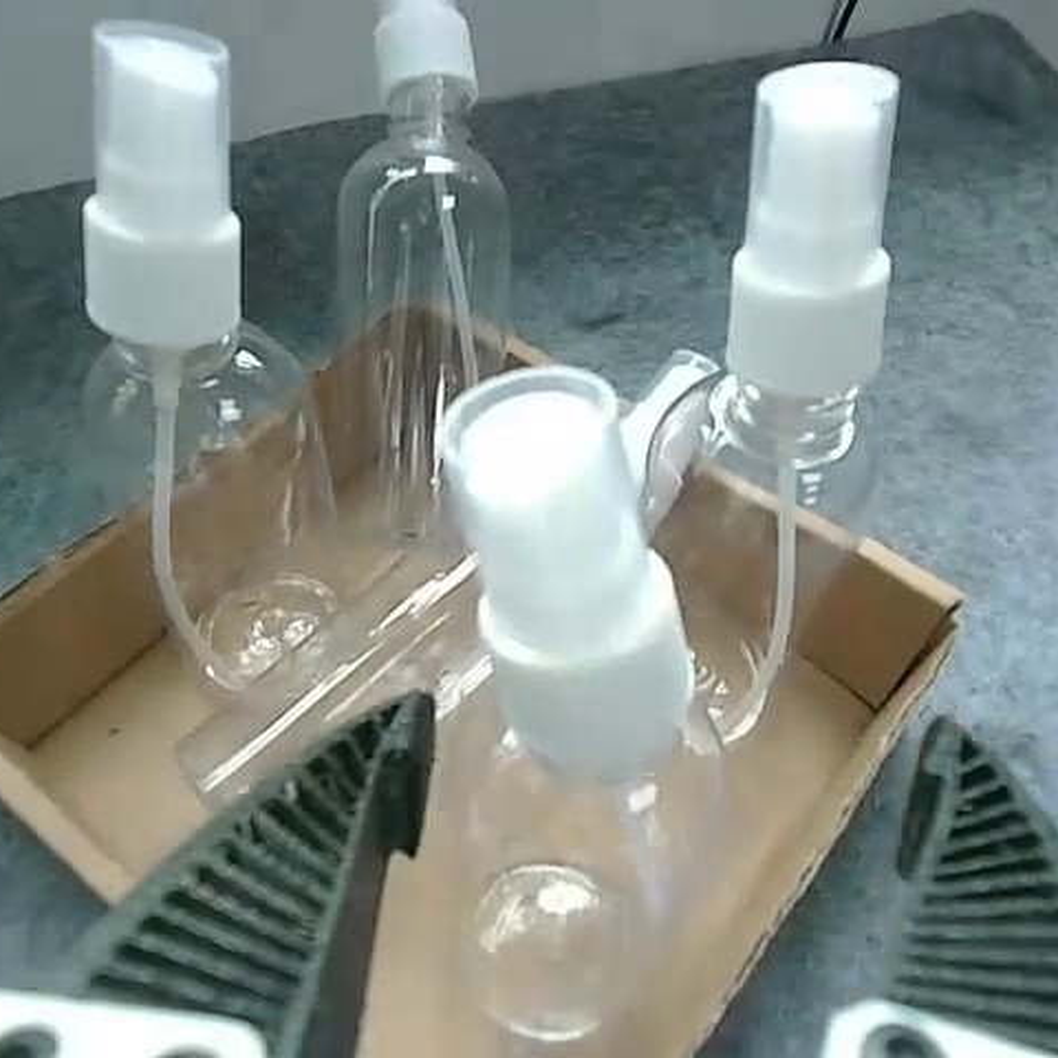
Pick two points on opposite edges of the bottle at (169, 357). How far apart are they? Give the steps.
True size ≈ 3.2 cm
Edges: (88, 378), (266, 334)
Size in the image = √((266 − 88)² + (378 − 334)²) = 183 px
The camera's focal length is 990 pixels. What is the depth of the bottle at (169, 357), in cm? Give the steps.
Depth = focal length × true size ÷ size in the image = 990 × 3.2 ÷ 183 = 17.3 cm
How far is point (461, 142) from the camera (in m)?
0.228
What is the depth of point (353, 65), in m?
0.371
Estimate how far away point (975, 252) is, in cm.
35.1
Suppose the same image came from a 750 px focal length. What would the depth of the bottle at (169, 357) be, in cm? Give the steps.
Depth = focal length × true size ÷ size in the image = 750 × 3.2 ÷ 183 = 13.1 cm
